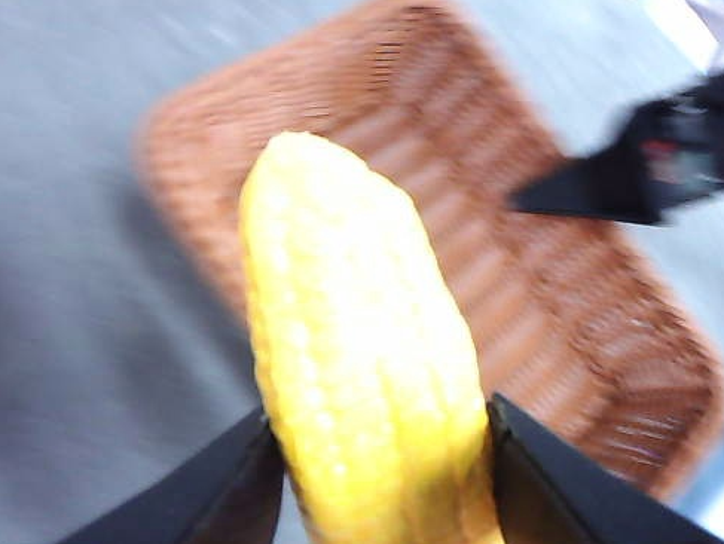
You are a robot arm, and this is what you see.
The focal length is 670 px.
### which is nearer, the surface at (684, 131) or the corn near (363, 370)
corn near (363, 370)

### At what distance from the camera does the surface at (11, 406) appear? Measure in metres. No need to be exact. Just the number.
0.37

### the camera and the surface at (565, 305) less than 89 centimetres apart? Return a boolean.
True

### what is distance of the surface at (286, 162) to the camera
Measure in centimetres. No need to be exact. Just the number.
13

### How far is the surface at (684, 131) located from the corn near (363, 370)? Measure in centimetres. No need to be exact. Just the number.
28

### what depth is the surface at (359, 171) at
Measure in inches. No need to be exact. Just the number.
5

